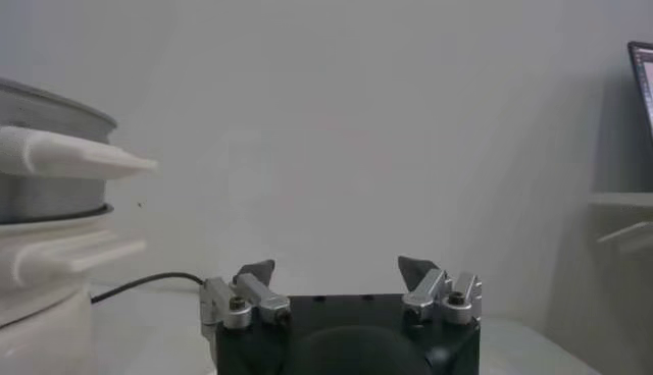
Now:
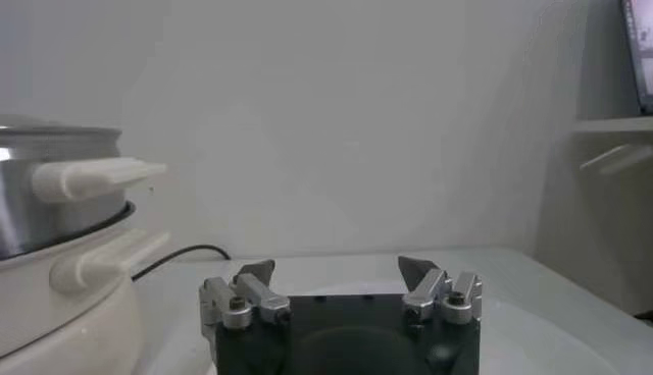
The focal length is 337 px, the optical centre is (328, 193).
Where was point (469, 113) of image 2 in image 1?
[483, 171]
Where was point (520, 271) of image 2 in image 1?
[533, 348]
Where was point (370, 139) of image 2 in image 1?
[379, 183]
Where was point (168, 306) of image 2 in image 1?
[129, 337]
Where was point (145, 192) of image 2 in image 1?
[130, 203]
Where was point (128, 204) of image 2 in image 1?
[105, 205]
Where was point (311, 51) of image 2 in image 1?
[330, 88]
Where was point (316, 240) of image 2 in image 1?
[308, 286]
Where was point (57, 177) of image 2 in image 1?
[21, 142]
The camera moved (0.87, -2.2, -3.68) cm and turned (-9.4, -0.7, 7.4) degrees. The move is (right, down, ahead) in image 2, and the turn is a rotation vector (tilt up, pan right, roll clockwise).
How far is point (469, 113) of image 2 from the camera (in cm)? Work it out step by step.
Same point in image 1: (483, 171)
Lens distortion: small
With the camera's turn undone = (483, 171) rotated by (9.4, 0.7, -7.4) degrees = (485, 93)
Shift in y = 93 - 113 = -20 px
Pixels from centre = 93 - 193 = -100 px
Depth = (focal length * move down - pixels from centre * move ahead) / shift = (337 * (-2.2) - (-100) * (-3.68)) / (-20) = (-741.4 - 368) / (-20) = -1109.4 / (-20) = 55.5 cm
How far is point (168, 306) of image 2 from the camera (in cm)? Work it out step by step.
Same point in image 1: (129, 337)
Lens distortion: small
With the camera's turn undone = (129, 337) rotated by (9.4, 0.7, -7.4) degrees = (161, 297)
Shift in y = 297 - 306 = -9 px, too small to triangulate
Depth by eye: about 43.2 cm
